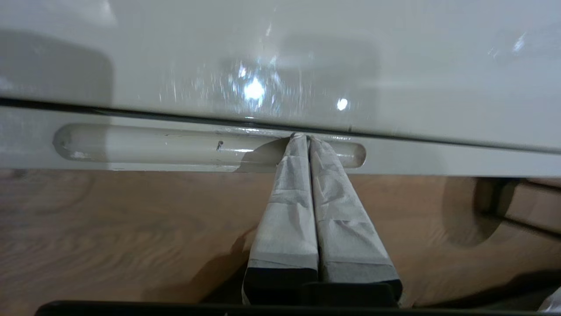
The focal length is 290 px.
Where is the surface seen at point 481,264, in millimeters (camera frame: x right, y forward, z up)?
(906, 1277, -458)

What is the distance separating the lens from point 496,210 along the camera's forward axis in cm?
121.3

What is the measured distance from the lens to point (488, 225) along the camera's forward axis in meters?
1.237

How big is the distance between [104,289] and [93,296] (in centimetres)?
2.5

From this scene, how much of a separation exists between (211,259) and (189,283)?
0.286ft

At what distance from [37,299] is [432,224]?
1.202 meters

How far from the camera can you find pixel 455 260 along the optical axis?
118.9 cm

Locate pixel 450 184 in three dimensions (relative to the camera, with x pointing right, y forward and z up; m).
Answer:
(0.627, 1.048, -0.080)

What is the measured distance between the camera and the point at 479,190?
1133 mm

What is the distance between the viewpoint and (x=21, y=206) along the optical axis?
0.586 metres

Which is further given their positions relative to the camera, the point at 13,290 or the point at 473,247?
the point at 473,247

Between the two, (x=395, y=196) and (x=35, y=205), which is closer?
(x=35, y=205)

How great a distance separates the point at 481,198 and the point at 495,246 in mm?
315

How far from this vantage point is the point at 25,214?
59.3 centimetres

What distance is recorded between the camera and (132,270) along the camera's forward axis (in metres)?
0.708

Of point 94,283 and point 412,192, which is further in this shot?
point 412,192

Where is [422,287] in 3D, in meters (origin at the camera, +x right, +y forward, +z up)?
(0.572, 1.149, -0.506)

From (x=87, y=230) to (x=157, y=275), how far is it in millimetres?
205

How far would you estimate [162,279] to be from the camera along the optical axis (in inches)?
29.29

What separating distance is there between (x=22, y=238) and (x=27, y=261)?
0.055m

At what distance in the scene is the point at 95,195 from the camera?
63.4 centimetres
